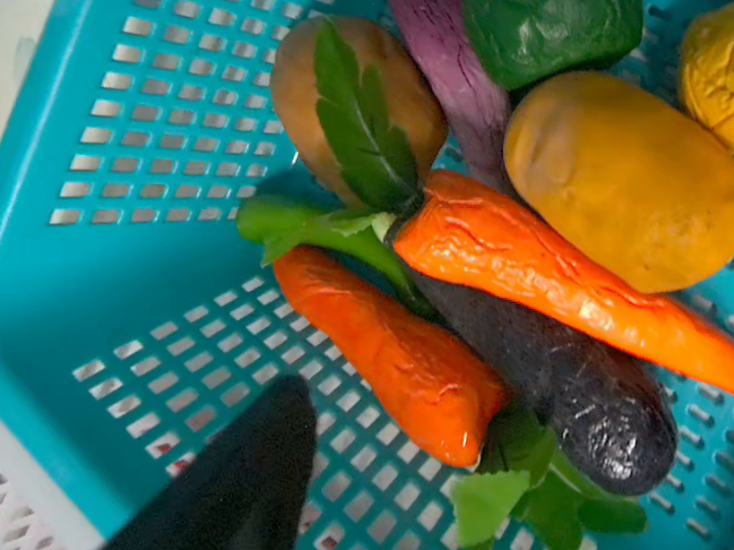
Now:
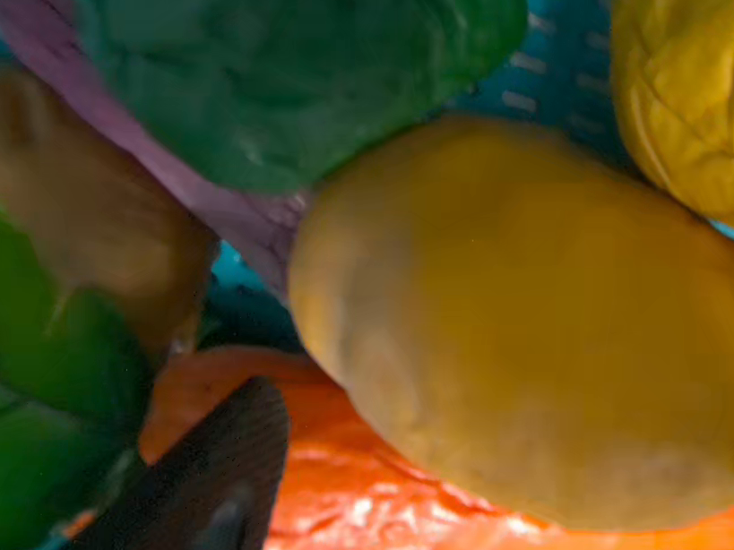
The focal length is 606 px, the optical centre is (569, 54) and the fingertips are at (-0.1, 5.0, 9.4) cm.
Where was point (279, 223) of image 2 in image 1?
[496, 117]
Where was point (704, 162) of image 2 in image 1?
[713, 94]
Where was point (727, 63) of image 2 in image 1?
[728, 49]
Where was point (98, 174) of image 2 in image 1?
[410, 80]
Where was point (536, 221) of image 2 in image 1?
[634, 107]
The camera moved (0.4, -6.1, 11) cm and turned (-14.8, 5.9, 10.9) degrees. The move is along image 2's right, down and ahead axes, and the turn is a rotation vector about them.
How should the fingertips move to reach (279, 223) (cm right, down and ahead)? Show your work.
Same point in image 1: (496, 117)
Lens distortion: small
Corrected for the turn = (496, 117) rotated by (14.8, -5.9, -10.9) degrees = (430, -21)
Parallax in y = -21 - 223 = -244 px
Pixels from centre = -21 - 54 = -75 px
Depth = (focal length * move down - pixels from centre * move ahead) / parallax = (606 * (-6.1) - (-75) * 11) / (-244) = (-3696.6 - (-825)) / (-244) = -2871.6 / (-244) = 11.8 cm
Right of the camera: about -5.7 cm
Down from the camera: about 3.1 cm
From the fingertips = (right, down, depth) - fingertips = (-5.7, 3.1, 11.8) - (-0.1, 5.0, 9.4) = (-5.6, -1.9, 2.4) cm
If I closed now, would that point be between the fingertips? no
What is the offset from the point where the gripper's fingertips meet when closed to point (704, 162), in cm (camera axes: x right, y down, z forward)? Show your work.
Same point in image 1: (713, 94)
Lens distortion: small
Corrected for the turn = (713, 94) rotated by (14.8, -5.9, -10.9) degrees = (641, -85)
Parallax in y = -85 - 162 = -247 px
Pixels from centre = -85 - 54 = -139 px
Depth = (focal length * move down - pixels from centre * move ahead) / parallax = (606 * (-6.1) - (-139) * 11) / (-247) = (-3696.6 - (-1529)) / (-247) = -2167.6 / (-247) = 8.8 cm
Right of the camera = (x - centre x) * depth / focal length = (704 - 569) * 8.8 / 606 = 2.0 cm
Down from the camera = (y - centre y) * depth / focal length = (162 - 54) * 8.8 / 606 = 1.6 cm
From the fingertips = (right, down, depth) - fingertips = (2.0, 1.6, 8.8) - (-0.1, 5.0, 9.4) = (2.1, -3.4, -0.6) cm
If I closed now, would that point be between the fingertips? no
